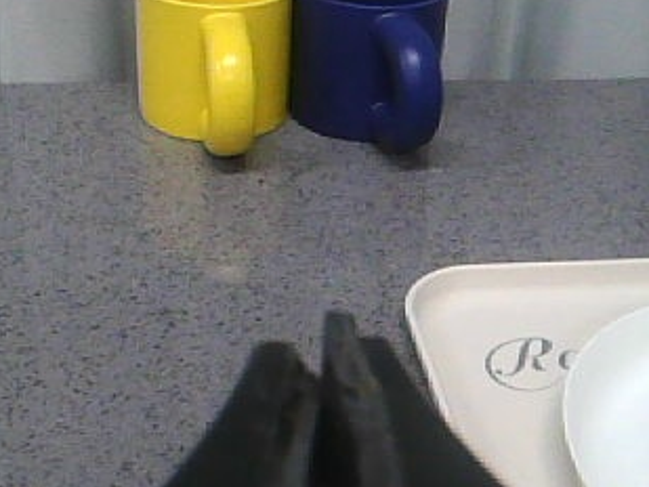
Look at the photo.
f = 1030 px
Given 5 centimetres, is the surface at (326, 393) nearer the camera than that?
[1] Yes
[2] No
[2]
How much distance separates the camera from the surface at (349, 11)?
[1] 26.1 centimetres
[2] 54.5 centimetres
[2]
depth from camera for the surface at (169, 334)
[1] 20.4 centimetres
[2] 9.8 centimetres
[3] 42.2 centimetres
[3]
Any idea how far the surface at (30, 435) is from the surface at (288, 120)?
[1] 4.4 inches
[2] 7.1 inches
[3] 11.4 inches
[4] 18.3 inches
[3]
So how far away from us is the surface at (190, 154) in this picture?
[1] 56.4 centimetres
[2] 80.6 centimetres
[1]
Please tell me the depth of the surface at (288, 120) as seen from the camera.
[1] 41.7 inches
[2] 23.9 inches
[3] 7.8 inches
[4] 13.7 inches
[2]
